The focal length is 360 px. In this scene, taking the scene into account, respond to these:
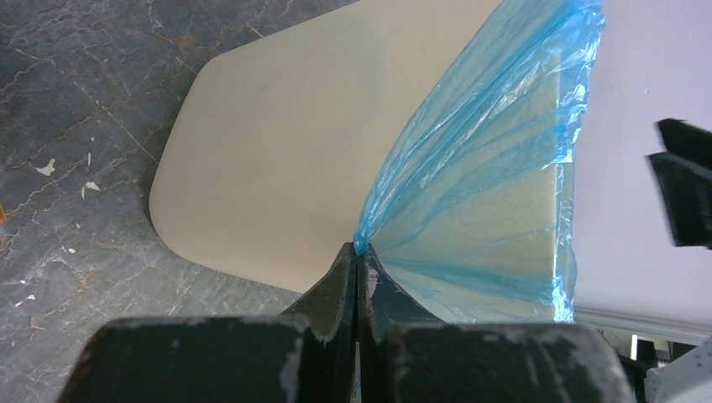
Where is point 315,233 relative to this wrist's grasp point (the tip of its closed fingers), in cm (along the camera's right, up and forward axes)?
(-2.1, 0.3, 3.0)

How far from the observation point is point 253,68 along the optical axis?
24.6 centimetres

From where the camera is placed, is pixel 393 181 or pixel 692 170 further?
pixel 692 170

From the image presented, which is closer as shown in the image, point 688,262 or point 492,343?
point 492,343

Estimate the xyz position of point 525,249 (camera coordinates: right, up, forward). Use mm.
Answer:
(61, -17, 134)

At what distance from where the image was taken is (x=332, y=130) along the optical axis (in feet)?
0.606

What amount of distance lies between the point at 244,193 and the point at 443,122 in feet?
0.409

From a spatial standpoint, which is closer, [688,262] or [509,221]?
[509,221]

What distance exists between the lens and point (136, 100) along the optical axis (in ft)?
0.837

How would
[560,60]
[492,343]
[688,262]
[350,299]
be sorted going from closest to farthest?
[492,343]
[350,299]
[560,60]
[688,262]

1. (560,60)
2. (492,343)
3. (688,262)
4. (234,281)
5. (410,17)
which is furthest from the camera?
(688,262)

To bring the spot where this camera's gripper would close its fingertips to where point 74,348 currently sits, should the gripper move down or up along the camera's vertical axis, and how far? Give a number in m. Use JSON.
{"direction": "down", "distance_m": 0.073}

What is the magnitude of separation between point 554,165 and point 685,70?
612 mm

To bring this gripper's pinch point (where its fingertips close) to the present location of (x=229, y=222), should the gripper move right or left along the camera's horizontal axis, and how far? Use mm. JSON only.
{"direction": "left", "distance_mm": 77}

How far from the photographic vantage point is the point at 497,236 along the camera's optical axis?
135 millimetres

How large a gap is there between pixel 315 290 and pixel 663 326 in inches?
36.34

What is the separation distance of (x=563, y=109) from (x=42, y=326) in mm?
296

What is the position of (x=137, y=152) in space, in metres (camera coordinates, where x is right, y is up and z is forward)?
(-0.160, 0.036, 0.256)

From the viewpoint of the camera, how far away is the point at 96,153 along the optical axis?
23.4 cm

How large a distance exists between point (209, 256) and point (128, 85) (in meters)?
0.132

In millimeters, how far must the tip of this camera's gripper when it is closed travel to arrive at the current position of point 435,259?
32

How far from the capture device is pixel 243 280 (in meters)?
0.342

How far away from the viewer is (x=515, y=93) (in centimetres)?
13.7

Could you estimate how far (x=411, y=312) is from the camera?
79 millimetres

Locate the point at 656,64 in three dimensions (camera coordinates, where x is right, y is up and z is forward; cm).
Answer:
(45.5, 21.4, 55.5)

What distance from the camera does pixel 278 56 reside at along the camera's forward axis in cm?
23.5

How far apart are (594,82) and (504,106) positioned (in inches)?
23.41
